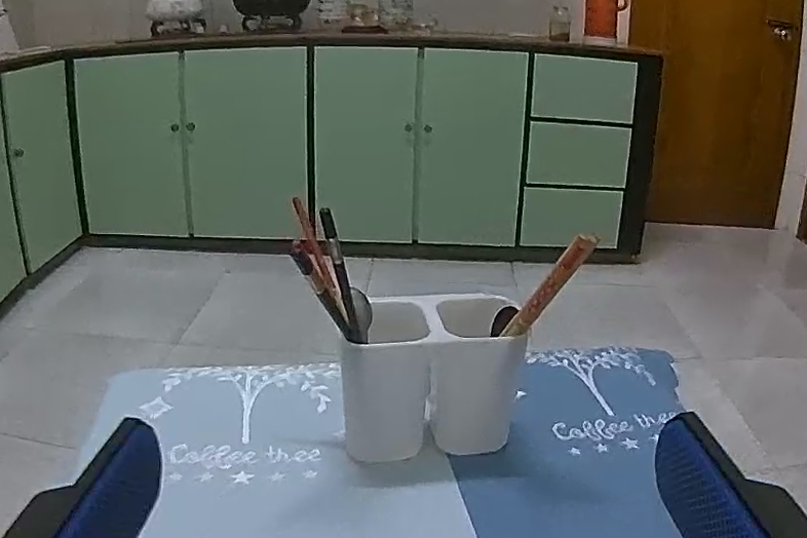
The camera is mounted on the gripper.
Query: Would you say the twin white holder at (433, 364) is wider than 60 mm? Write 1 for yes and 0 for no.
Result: 1
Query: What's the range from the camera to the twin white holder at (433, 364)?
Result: Maybe 19.1 in.
